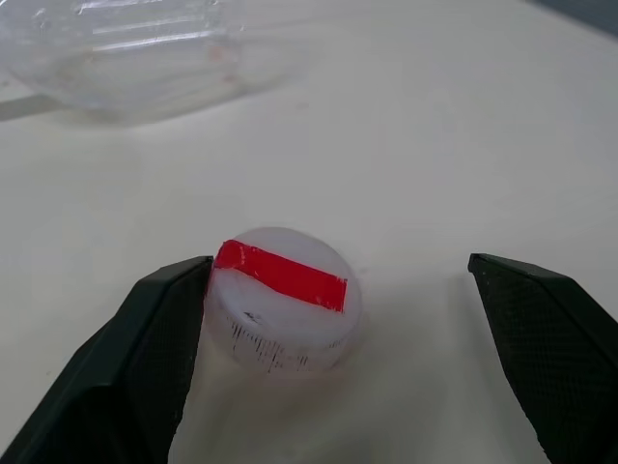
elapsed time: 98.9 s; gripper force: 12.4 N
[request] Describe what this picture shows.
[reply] A gripper's two dark fingers are on either side of a white bottle cap with a strip of red tape on it, resting on a white surface with part of a clear plastic container behind.
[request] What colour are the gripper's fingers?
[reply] Black
[request] what depth is the white round cap near (284,297) at
Don't use digits.
[reply] nine centimetres
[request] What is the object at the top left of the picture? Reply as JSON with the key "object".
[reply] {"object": "clear plastic container"}
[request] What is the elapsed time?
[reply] 98.9 s
